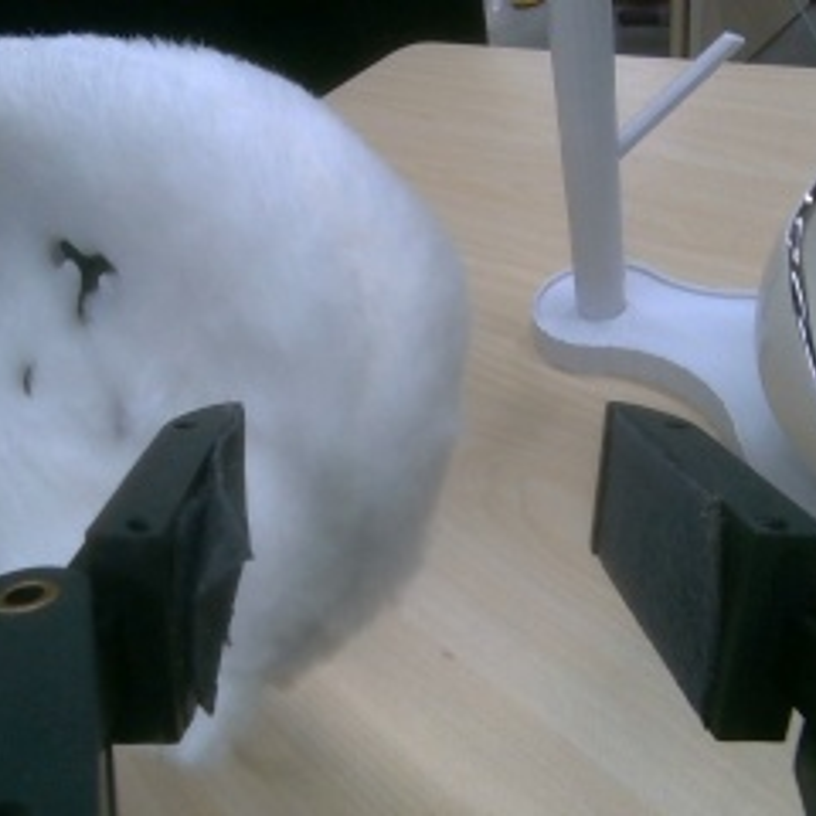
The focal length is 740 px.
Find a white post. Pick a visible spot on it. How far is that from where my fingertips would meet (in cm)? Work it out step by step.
Where the fingertips would meet: at (414, 450), depth: about 11.2 cm
White post: at (579, 39), depth: about 23.1 cm
Forward = object depth - fingertip depth = 23.1 - 11.2 = 11.9 cm
Right of the fingertips: about 6.2 cm
Down from the fingertips: about -12.2 cm
Distance = sqrt(forward^2 + right^2 + down^2) = sqrt(11.9^2 + 6.2^2 + (-12.2)^2) = 18.1 cm
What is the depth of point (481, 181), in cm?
43.4
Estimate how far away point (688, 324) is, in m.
0.288
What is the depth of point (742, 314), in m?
0.284
